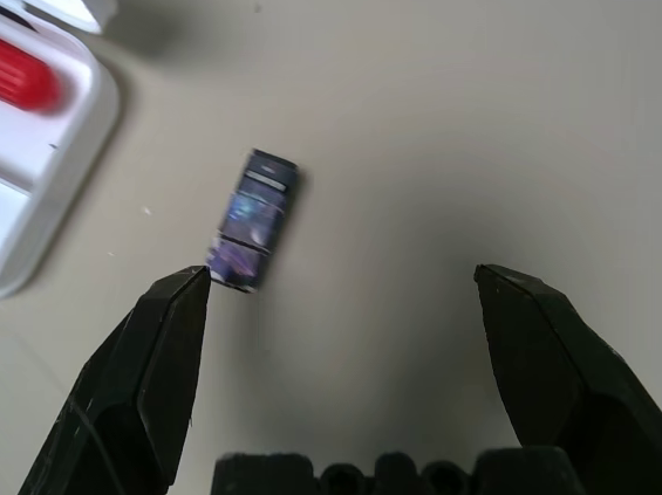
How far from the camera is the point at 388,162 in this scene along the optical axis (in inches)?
6.29

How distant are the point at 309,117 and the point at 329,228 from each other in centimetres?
3.9

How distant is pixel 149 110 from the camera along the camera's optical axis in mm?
154

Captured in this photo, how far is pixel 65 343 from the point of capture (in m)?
0.144

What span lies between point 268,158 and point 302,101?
0.030 metres

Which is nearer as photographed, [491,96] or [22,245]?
[22,245]

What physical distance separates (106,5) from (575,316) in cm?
14.2

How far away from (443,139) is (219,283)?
0.296 ft

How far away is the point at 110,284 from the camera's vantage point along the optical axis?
0.147 meters

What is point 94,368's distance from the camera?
0.079m

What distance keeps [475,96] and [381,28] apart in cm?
4.1

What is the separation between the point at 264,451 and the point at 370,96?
124 mm

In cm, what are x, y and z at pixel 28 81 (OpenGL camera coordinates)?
(-9.1, 5.0, -13.5)

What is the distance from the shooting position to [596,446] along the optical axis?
80mm

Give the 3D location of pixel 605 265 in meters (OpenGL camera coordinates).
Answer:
(0.095, -0.006, -0.164)

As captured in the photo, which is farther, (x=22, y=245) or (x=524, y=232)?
(x=524, y=232)

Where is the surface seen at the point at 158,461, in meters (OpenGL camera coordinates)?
(-0.031, -0.039, -0.081)

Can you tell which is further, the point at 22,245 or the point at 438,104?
the point at 438,104

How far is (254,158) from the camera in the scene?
5.55 inches

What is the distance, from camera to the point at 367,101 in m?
0.161

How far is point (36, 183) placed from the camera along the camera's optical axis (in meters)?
0.133
